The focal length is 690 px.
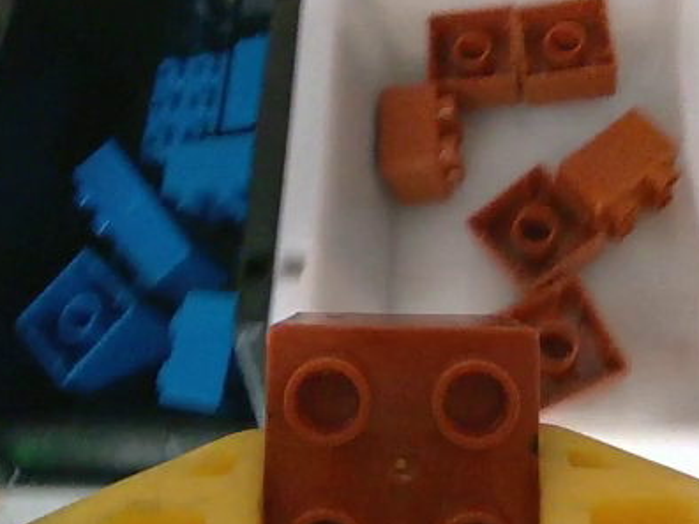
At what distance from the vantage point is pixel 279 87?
0.195 m

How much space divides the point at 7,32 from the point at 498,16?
6.76 inches

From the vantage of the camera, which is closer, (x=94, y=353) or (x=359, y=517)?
(x=359, y=517)

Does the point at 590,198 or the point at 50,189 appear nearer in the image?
the point at 590,198

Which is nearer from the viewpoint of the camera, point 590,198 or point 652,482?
point 652,482

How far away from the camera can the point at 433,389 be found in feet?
0.260

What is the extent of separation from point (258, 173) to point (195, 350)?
2.26 inches

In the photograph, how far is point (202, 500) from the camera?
0.076 meters

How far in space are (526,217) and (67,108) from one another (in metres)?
0.174

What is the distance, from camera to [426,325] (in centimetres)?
8.1

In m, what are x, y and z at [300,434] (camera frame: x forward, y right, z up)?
(0.080, -0.005, -0.019)

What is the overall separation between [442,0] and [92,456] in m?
0.189

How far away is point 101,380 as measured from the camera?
23.2cm

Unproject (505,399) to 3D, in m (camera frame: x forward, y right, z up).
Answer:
(0.078, 0.018, -0.015)

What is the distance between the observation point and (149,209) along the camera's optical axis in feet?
0.814

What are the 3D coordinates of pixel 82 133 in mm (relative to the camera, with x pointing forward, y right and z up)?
(267, -102, 50)

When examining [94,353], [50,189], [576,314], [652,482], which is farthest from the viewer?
[50,189]

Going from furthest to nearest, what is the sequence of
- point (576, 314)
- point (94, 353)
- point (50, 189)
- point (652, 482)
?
point (50, 189)
point (94, 353)
point (576, 314)
point (652, 482)

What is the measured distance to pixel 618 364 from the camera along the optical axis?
7.60 inches

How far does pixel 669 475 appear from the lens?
0.076 metres

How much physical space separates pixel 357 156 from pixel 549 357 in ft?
0.270

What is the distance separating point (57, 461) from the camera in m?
0.224

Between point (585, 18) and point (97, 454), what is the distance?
0.702 feet
